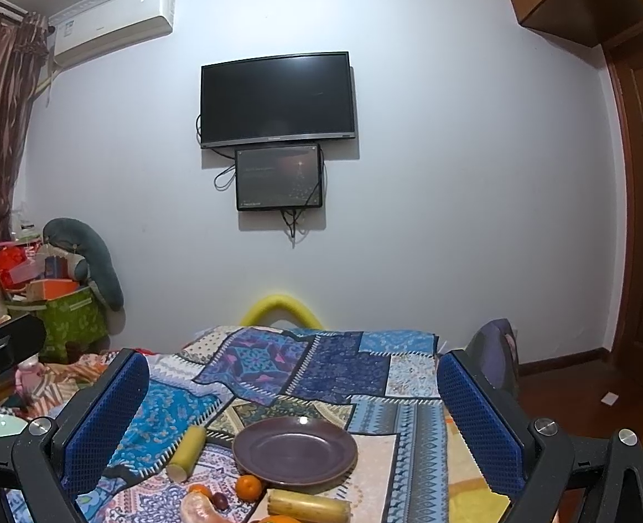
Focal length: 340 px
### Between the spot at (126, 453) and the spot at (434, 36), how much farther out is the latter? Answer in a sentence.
The offset in depth of the spot at (434, 36) relative to the spot at (126, 453) is 3.3ft.

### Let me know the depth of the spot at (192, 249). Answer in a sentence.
In camera coordinates, the spot at (192, 249) has a depth of 5.3ft.

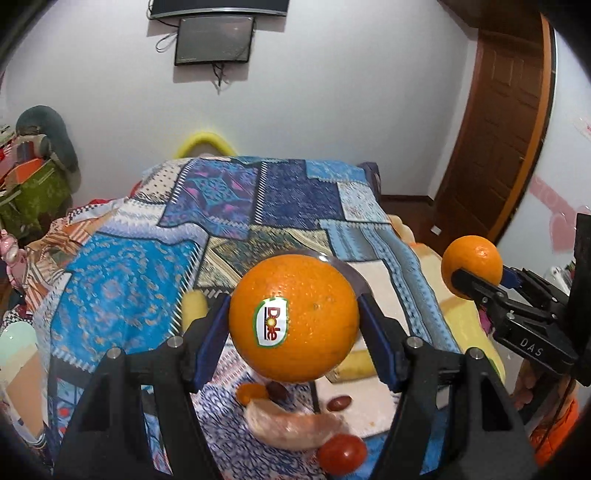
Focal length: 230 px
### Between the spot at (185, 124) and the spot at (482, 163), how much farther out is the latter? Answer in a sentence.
The offset in depth of the spot at (482, 163) relative to the spot at (185, 124) is 1.0ft.

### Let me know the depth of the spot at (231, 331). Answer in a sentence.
In camera coordinates, the spot at (231, 331) has a depth of 0.3ft.

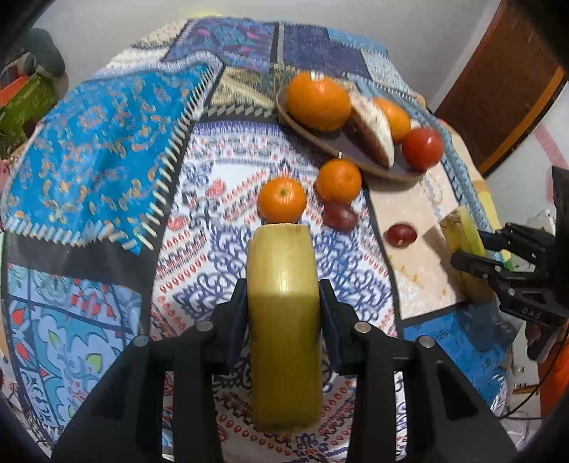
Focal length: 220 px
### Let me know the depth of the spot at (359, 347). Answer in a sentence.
In camera coordinates, the spot at (359, 347) has a depth of 0.2ft.

